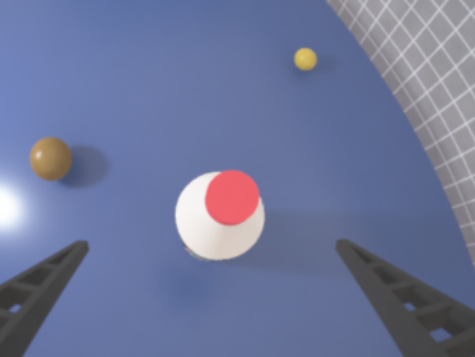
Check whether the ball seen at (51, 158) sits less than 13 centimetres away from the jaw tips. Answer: No.
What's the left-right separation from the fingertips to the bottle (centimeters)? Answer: right: 0.8
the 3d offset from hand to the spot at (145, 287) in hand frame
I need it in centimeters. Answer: left: 7.9, down: 17.2, forward: 20.6
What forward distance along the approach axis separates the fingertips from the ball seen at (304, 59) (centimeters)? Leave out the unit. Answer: 36.2
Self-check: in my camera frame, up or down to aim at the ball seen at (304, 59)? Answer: up
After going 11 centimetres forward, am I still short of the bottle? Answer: No.
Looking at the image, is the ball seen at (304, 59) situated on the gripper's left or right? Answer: right
